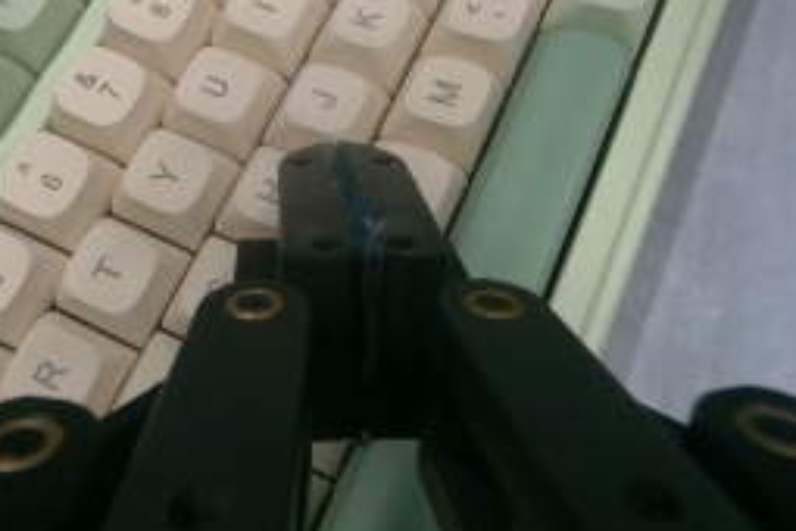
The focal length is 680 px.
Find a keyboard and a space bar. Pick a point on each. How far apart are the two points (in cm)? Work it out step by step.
Keyboard: at (204, 20), depth ≈ 12.8 cm
Space bar: at (532, 176), depth ≈ 11.1 cm
Gap across the image ≈ 6.4 cm
Depth gap = 12.8 − 11.1 = 1.7 cm
Total distance = √(gap across the image² + depth gap²) = √(6.4² + 1.7²) = 6.6 cm
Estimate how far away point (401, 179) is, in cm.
9.5
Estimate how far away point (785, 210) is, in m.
0.131
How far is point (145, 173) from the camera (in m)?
0.116
